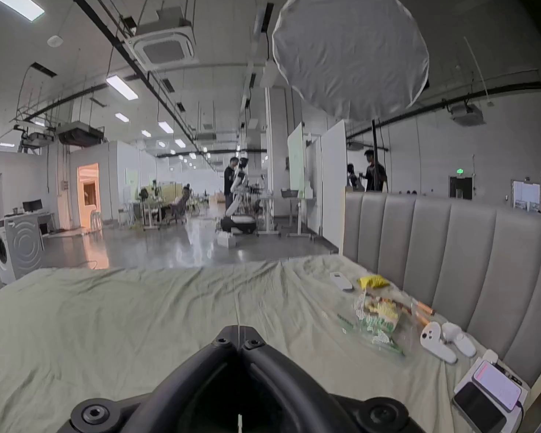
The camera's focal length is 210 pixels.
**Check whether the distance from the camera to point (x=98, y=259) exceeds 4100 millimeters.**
no

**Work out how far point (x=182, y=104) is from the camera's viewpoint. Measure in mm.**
about 6707 millimeters

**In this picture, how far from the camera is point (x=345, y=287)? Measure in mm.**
about 720 millimeters

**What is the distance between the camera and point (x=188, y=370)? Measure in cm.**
about 6 centimeters

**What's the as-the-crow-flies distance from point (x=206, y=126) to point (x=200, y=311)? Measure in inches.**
about 327 inches

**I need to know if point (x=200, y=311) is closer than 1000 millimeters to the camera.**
yes

